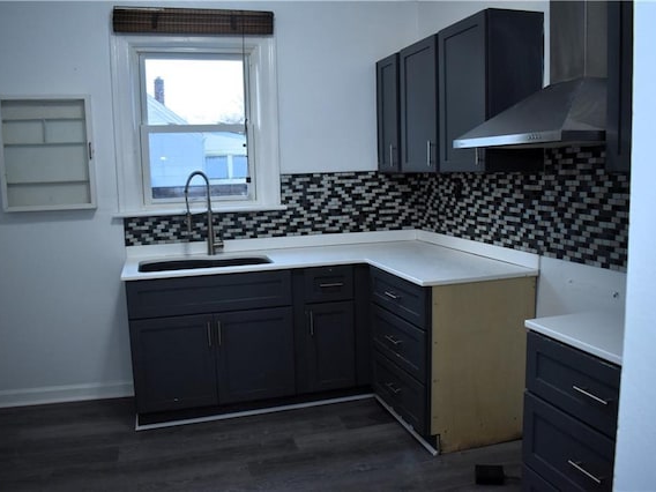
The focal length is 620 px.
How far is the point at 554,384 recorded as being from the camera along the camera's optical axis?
204 cm

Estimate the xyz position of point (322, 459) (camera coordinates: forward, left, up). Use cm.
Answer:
(291, 2, -101)

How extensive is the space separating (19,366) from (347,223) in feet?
7.21

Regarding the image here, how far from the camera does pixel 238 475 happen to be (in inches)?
110

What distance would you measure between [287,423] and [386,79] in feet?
7.06

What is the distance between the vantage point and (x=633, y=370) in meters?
0.90

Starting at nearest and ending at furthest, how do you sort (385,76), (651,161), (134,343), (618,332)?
(651,161)
(618,332)
(134,343)
(385,76)

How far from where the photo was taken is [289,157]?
3937 mm

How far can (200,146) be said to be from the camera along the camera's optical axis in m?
3.85

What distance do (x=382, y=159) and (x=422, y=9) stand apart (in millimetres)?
1007

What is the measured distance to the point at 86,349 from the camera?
12.3 feet

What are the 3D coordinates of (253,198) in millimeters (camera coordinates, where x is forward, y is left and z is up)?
(3964, 480, 309)

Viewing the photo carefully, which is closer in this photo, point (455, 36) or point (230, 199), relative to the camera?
point (455, 36)

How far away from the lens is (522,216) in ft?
10.2

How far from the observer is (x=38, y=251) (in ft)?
11.8

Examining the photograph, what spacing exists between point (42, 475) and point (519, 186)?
268 cm

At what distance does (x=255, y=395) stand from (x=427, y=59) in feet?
6.73

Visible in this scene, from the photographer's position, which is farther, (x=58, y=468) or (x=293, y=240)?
(x=293, y=240)

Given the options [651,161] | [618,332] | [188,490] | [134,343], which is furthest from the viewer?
[134,343]

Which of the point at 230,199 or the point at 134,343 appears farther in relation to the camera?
the point at 230,199

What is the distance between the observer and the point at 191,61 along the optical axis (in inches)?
149

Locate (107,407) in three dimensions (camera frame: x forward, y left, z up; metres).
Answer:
(3.63, 1.30, -0.95)

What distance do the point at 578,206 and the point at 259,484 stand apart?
6.07ft
